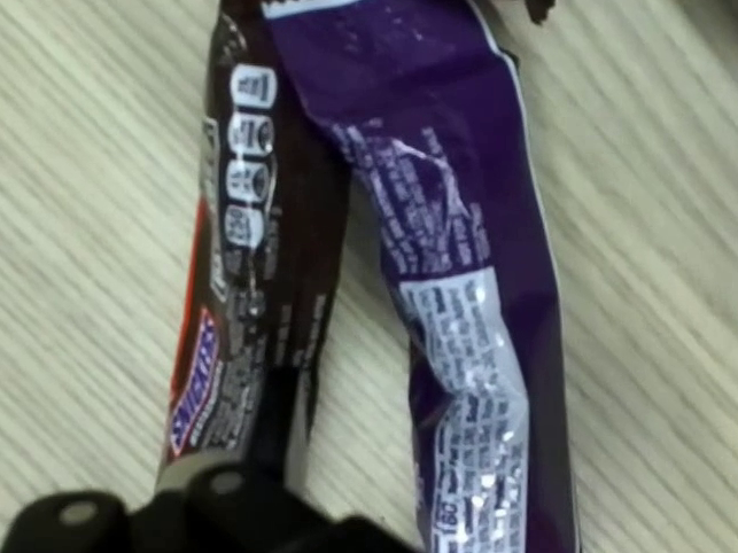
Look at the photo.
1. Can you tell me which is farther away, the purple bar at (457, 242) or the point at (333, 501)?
The point at (333, 501).
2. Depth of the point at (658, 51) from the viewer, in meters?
0.172 meters.
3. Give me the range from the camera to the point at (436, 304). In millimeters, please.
159 millimeters.
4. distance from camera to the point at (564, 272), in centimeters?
18.4 centimeters.
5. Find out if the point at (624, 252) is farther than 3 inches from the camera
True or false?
True.
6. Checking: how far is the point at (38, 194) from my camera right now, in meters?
0.190 meters.
